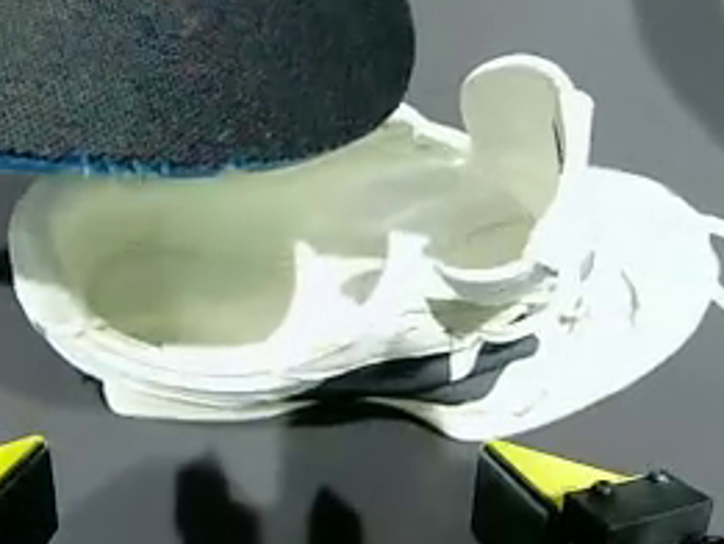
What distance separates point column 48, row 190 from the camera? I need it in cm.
Point column 48, row 190 sits about 16 cm away.
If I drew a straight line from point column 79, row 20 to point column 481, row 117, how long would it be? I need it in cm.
approx 10 cm
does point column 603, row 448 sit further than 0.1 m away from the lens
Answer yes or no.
yes
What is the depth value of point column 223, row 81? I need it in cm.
The depth is 9 cm.
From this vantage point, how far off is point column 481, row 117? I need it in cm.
14 cm.
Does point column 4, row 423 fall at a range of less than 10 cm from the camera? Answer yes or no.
no
